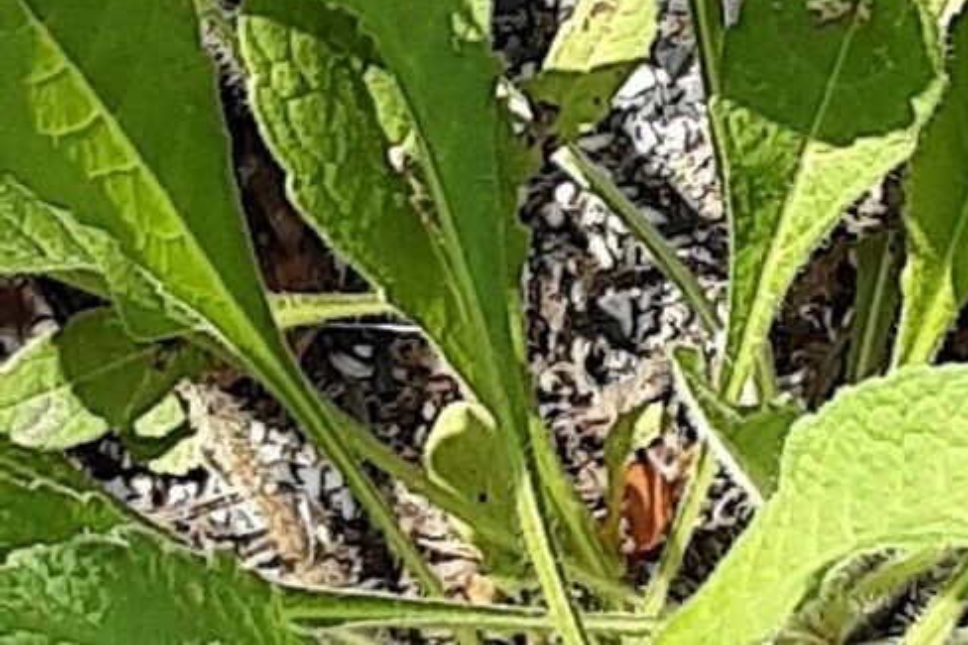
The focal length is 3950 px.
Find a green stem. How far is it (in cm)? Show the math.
Location: (445, 616)
Endpoints: (282, 600), (655, 628)
Span in pixels = sqrt((655 - 282)^2 + (628 - 600)^2) = 374 px
True span ≈ 4.4 cm
Distance from the camera = focal length * true span / span in pixels = 3950 * 4.4 / 374 = 46.5 cm
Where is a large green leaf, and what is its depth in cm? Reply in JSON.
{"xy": [417, 131], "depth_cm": 46.5}
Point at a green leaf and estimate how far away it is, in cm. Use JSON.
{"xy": [838, 28], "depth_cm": 46.7}
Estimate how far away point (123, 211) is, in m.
0.449
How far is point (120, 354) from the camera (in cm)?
50.2
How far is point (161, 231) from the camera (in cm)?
45.3
